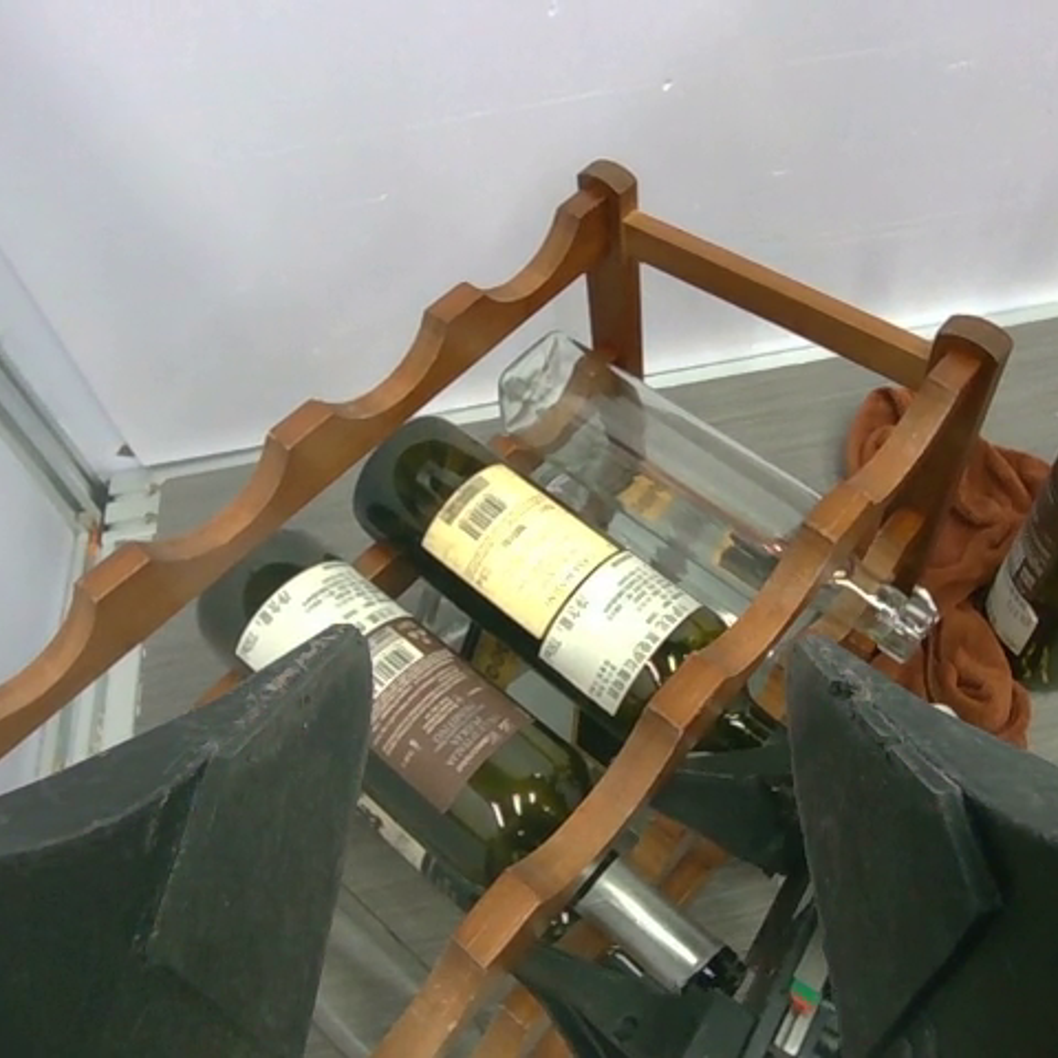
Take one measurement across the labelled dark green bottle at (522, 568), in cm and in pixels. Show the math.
Actual size: about 6.9 cm
Edge pixels: (475, 620), (574, 514)
Size in the image = sqrt((574 - 475)^2 + (620 - 514)^2) = 145 px
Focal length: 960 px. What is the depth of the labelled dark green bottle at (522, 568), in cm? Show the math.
Depth = focal length * actual size / size in the image = 960 * 6.9 / 145 = 45.7 cm
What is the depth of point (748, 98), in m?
0.616
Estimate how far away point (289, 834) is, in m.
0.110
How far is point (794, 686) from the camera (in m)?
0.138
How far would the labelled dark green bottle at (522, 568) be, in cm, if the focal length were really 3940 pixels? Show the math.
Depth = focal length * actual size / size in the image = 3940 * 6.9 / 145 = 187.5 cm
